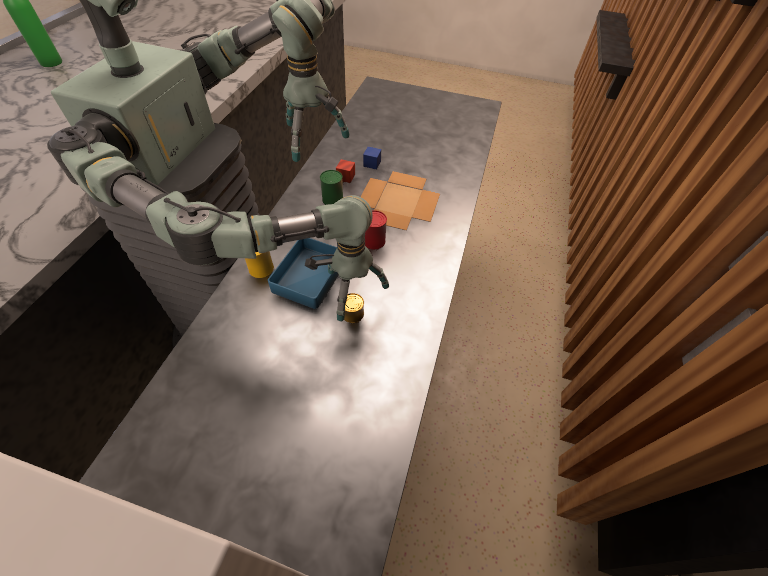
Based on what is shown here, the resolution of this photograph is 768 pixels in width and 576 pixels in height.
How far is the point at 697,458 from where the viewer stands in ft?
2.715

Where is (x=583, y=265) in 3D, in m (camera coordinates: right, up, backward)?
(0.938, 0.106, -1.922)

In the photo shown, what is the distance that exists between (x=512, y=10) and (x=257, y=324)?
3.806 m

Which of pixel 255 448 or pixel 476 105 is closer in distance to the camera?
pixel 255 448

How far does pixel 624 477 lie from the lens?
1.050 metres

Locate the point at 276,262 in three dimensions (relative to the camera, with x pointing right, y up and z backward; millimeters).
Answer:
(-299, 71, -1135)

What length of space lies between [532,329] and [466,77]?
2771 millimetres

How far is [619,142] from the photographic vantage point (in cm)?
184.1

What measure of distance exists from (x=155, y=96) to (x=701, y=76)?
4.991 ft

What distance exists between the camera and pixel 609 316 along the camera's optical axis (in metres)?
1.409

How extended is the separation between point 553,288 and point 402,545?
1544mm

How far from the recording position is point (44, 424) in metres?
1.343

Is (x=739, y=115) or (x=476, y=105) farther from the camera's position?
(x=476, y=105)

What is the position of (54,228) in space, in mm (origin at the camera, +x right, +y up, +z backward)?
(-984, 178, -1220)

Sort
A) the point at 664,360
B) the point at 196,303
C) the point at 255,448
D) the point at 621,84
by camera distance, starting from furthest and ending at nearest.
the point at 621,84 → the point at 196,303 → the point at 664,360 → the point at 255,448

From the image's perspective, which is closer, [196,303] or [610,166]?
[196,303]

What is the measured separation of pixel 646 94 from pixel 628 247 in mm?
709

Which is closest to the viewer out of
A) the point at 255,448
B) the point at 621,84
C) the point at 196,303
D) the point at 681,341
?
the point at 255,448

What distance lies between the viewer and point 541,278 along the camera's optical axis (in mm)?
2381

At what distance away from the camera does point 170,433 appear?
2.768 feet

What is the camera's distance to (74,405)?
1.441m

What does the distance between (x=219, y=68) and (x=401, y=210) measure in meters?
0.627

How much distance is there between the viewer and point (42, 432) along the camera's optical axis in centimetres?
134.4
